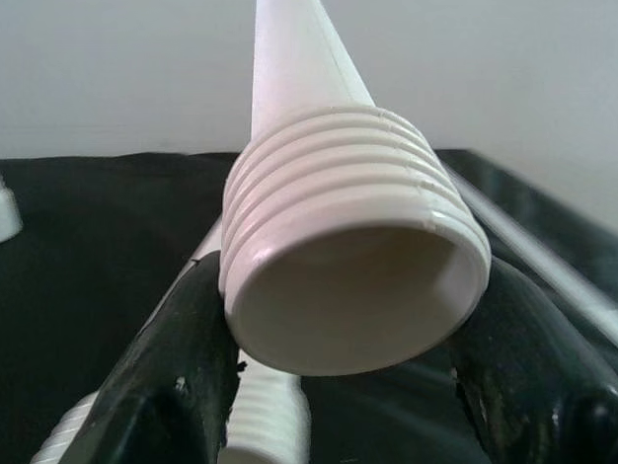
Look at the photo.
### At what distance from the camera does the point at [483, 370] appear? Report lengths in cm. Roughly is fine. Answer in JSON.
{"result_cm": 7}

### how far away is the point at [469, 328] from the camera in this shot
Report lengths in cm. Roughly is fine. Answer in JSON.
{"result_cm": 7}

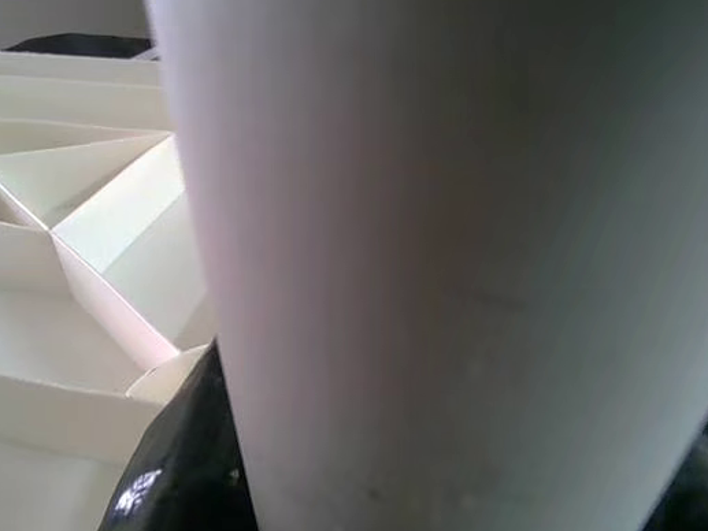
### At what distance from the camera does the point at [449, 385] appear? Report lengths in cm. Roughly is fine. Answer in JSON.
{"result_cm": 5}

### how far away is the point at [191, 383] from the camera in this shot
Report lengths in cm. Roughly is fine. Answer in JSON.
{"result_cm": 7}

